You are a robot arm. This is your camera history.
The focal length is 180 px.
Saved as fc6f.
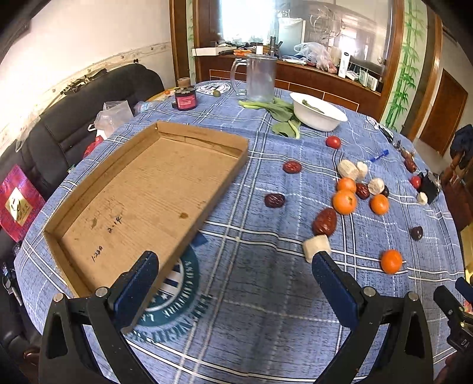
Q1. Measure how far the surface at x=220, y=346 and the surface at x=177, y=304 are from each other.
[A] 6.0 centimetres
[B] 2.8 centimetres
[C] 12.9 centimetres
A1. [A]

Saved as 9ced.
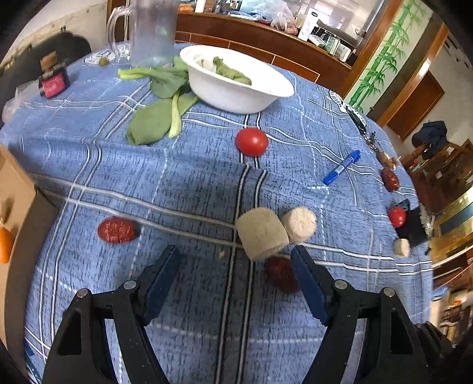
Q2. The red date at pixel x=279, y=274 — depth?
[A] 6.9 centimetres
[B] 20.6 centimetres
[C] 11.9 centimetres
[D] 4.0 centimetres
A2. [C]

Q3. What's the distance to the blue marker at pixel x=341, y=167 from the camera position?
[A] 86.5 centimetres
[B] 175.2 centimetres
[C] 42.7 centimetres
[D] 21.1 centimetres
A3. [D]

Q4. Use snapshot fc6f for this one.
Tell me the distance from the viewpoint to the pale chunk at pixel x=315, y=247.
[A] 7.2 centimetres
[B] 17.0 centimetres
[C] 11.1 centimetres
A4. [B]

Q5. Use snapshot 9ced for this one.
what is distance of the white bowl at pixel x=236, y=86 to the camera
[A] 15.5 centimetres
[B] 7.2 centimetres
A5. [A]

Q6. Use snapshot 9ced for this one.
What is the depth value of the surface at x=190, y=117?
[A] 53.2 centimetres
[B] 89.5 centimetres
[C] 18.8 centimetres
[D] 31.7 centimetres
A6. [C]

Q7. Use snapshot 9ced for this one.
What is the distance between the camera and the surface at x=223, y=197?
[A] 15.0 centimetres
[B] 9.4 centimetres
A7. [A]

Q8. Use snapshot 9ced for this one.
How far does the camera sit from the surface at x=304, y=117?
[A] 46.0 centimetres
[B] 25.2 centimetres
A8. [B]

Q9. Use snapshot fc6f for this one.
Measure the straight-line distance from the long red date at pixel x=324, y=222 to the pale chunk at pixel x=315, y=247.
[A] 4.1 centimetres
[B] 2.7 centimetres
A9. [A]

